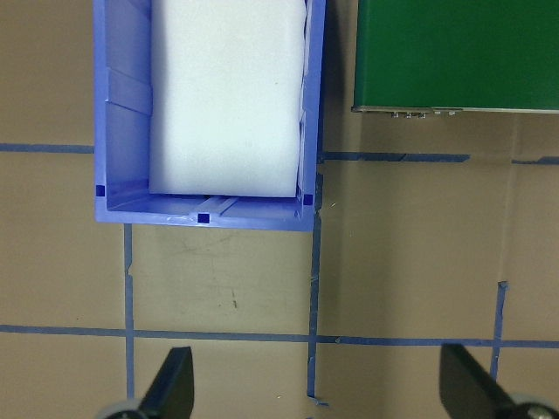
please estimate depth for the spot at pixel (321, 121) 49.8cm.
What depth would a depth sensor at the camera report for the spot at pixel (96, 403)? 55.6cm.
How much distance lies between the spot at pixel (266, 343) and the spot at pixel (96, 403), point to point? 25.3cm.
Give me the depth of the spot at pixel (314, 141). 37.4cm.
Identify whichever of the spot at pixel (202, 95) and the spot at pixel (266, 343) lies farther from the camera. The spot at pixel (266, 343).
Are the camera and the spot at pixel (103, 134) separated by more than 85cm? No.
